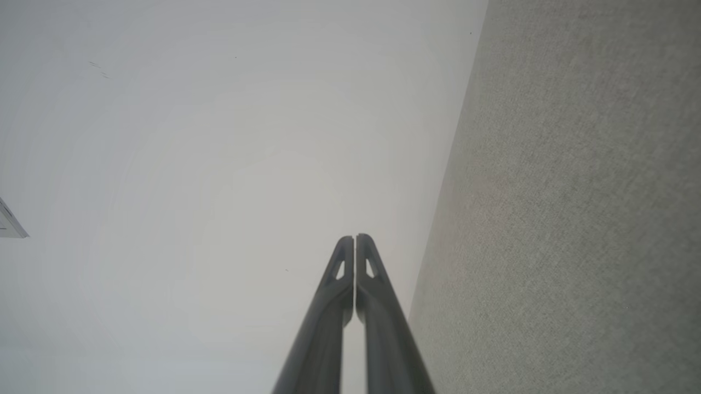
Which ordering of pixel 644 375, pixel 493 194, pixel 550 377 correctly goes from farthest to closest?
pixel 493 194
pixel 550 377
pixel 644 375

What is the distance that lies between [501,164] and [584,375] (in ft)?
0.551

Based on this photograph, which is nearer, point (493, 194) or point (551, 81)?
point (551, 81)

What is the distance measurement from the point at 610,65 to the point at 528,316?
7.01 inches

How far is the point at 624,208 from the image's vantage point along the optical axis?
133 millimetres

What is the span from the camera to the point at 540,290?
19.4 cm

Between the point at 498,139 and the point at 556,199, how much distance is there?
3.86 inches

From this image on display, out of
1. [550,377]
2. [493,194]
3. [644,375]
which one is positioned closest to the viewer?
[644,375]

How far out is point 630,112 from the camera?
12.9 cm

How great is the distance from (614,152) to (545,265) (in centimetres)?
8.9

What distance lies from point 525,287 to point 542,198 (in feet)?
0.239

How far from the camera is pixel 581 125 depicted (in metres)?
0.159

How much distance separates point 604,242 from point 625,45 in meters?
0.104

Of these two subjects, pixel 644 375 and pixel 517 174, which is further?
pixel 517 174

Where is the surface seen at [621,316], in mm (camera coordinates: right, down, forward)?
(141, 63, 134)

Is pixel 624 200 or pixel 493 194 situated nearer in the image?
pixel 624 200

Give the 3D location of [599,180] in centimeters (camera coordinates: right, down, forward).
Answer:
(14.0, -0.9, 14.7)

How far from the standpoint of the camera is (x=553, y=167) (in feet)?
0.598

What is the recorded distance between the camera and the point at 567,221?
0.170 m

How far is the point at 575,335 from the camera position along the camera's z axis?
6.38 inches

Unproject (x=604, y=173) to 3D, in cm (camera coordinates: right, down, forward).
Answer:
(14.0, -1.2, 14.4)

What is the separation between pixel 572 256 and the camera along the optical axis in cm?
16.6

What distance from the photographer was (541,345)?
19.1 cm
